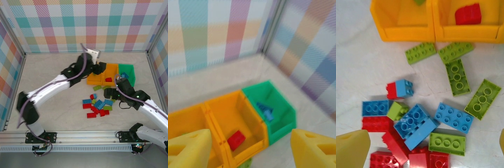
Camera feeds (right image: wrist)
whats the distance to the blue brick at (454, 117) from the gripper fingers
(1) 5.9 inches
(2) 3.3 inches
1
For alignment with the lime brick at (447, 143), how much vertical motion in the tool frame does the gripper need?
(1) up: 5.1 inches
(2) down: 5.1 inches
2
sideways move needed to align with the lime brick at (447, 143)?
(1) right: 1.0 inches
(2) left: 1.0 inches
1
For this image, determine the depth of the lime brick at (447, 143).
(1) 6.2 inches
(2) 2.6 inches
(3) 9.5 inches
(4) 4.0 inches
3
